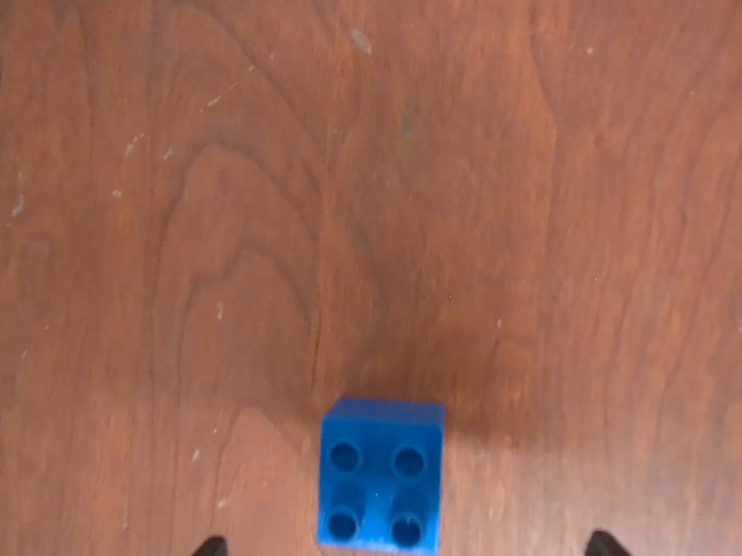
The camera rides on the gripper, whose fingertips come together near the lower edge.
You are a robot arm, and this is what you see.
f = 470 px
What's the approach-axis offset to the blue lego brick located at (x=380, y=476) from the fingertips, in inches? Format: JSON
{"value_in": 0.9}

